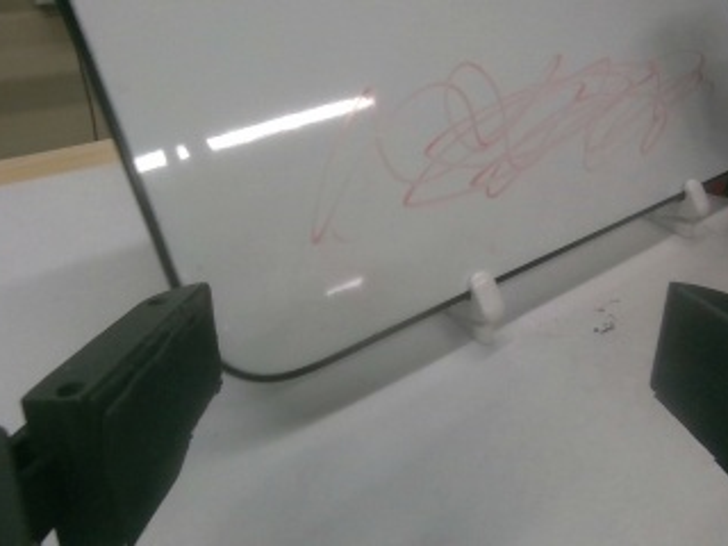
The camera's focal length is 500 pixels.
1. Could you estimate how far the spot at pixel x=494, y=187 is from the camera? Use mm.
235 millimeters
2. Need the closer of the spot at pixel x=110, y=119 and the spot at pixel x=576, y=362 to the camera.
the spot at pixel x=110, y=119
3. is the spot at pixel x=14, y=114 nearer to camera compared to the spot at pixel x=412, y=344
no
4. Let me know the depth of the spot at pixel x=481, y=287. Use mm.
222 millimeters
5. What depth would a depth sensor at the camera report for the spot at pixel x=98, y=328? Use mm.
246 millimeters
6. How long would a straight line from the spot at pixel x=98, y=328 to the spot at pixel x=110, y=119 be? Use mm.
115 millimeters
